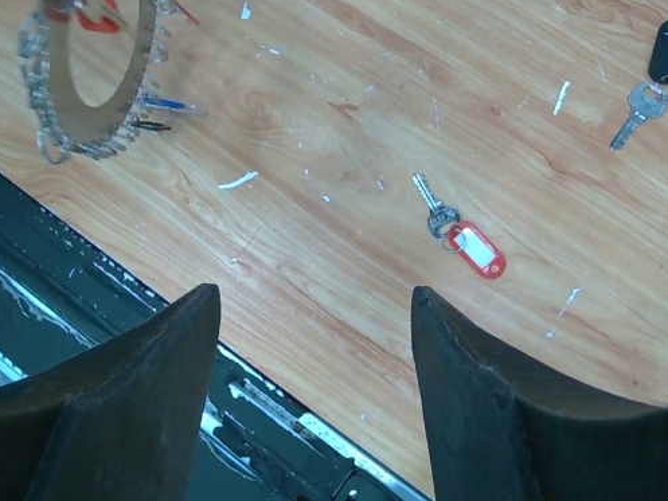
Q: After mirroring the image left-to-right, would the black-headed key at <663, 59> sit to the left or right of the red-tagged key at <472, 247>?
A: left
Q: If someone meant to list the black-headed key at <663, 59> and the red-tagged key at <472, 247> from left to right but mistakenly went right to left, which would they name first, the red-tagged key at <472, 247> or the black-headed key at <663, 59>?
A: the black-headed key
